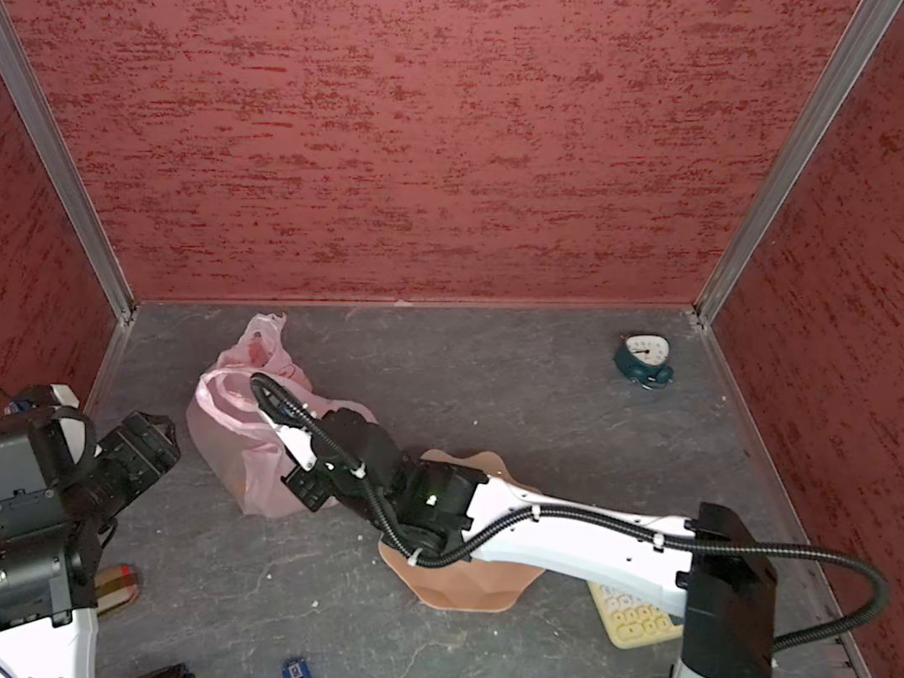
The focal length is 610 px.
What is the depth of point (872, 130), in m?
0.859
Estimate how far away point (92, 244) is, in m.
1.123
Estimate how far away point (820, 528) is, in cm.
95.6
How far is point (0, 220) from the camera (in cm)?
88.3
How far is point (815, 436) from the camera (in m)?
0.967
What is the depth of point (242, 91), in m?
0.926
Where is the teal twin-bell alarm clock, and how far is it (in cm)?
(644, 359), 110.8 cm
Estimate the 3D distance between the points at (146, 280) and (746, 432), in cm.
118.5
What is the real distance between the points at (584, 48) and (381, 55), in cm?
29.0
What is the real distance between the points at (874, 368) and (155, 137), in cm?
112.9
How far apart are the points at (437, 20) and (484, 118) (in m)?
0.165
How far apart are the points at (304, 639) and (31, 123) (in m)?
0.874
